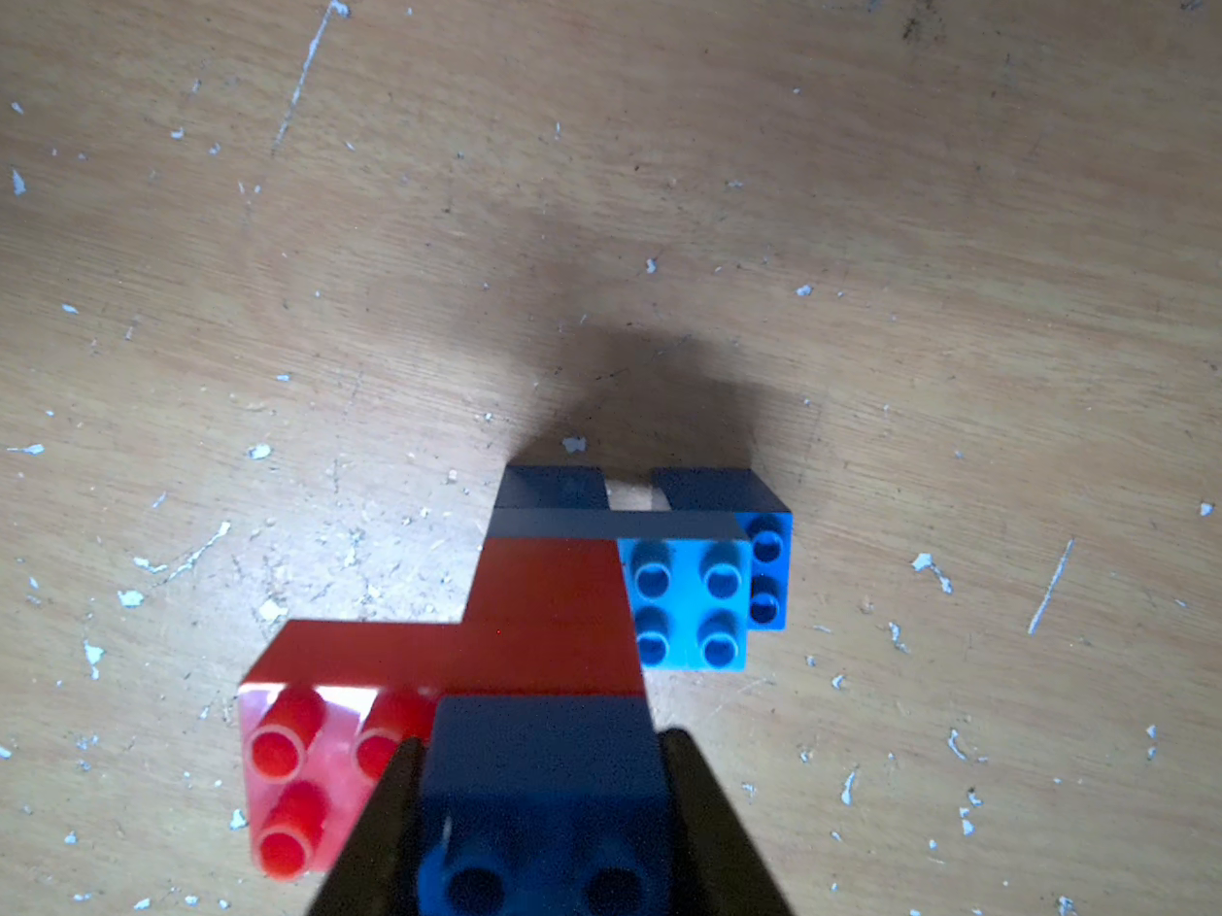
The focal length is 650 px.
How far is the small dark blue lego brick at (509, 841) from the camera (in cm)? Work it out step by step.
True span ≈ 2.7 cm
Edges: (423, 841), (670, 841)
Span in pixels = 670 − 423 = 247 px
Distance from the camera = focal length × true span / span in pixels = 650 × 2.7 / 247 = 7.1 cm
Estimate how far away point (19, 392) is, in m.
0.213
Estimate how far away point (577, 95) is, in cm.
18.9
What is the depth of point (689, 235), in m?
0.194
